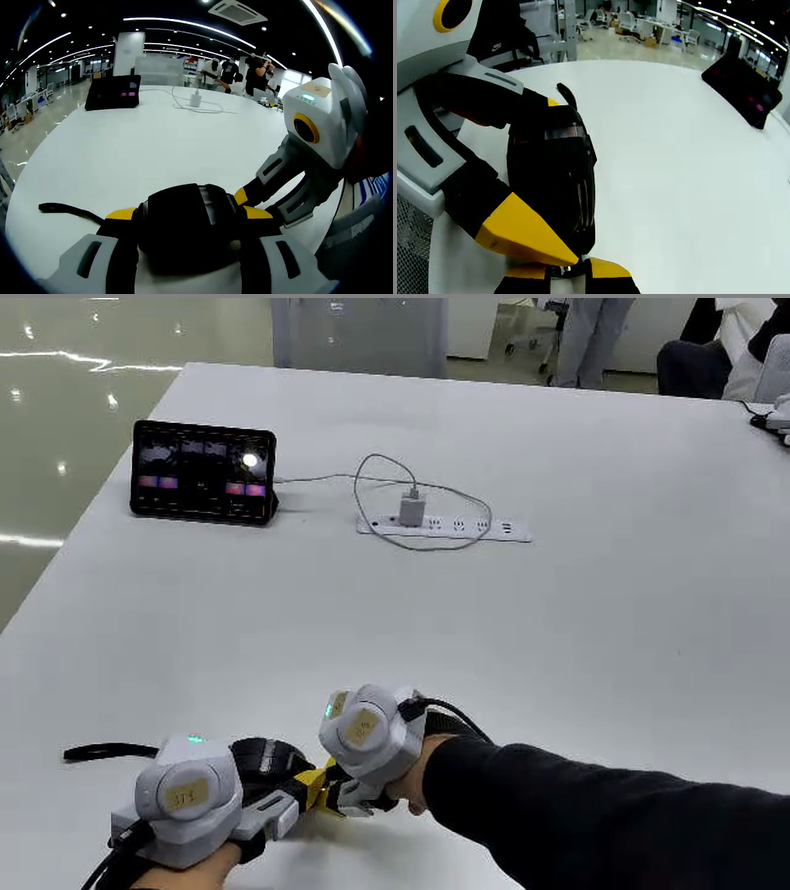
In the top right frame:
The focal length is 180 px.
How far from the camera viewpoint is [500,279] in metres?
0.094

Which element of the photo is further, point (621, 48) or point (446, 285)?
point (621, 48)

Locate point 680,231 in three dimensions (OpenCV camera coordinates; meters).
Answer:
(0.079, 0.070, 0.133)

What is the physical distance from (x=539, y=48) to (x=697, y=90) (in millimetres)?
831

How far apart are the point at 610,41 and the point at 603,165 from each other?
376.9cm

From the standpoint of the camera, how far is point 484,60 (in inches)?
29.88

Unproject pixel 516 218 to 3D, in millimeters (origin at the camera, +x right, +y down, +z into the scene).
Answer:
(-32, 30, 67)

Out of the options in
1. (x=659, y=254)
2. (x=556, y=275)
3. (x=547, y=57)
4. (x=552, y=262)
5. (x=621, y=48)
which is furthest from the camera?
(x=621, y=48)

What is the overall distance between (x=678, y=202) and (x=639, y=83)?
263mm

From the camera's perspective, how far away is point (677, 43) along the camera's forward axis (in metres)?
3.583

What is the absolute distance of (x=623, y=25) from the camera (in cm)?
345.3

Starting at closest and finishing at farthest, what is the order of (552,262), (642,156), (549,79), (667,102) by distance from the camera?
(552,262), (642,156), (667,102), (549,79)

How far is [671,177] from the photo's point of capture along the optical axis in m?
0.177

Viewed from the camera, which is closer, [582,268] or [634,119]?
[582,268]

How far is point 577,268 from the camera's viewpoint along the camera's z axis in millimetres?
102

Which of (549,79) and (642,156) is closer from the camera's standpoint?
(642,156)

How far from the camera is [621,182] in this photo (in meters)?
0.170

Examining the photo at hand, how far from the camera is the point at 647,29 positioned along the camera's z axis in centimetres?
320.5

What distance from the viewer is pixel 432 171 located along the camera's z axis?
0.052 meters

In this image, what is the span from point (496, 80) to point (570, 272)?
0.156 m

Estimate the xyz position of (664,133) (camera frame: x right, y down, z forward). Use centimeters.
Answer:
(9.6, -2.0, 23.0)

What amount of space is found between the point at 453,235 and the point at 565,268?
0.352 feet

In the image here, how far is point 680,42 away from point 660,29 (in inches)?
28.42
